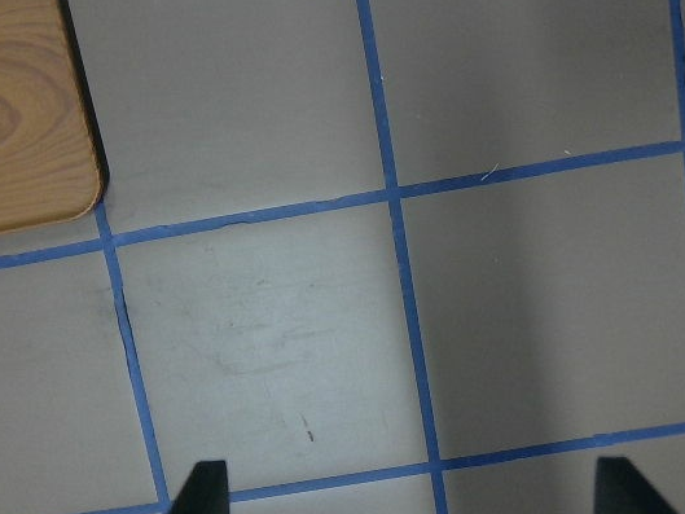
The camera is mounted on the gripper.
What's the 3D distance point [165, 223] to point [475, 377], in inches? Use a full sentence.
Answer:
Measured point to point, point [165, 223] and point [475, 377] are 11.5 in apart.
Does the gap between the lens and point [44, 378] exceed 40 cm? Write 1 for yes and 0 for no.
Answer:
1
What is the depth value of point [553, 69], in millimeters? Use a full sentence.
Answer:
Point [553, 69] appears at a camera distance of 469 mm.
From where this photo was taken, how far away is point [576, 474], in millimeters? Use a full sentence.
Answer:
In camera coordinates, point [576, 474] has a depth of 514 mm.
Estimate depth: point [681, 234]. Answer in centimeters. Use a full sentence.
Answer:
Looking through the camera, point [681, 234] is about 48.2 cm away.
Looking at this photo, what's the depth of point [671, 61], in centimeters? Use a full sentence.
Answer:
Point [671, 61] lies at roughly 46.4 cm from the camera.
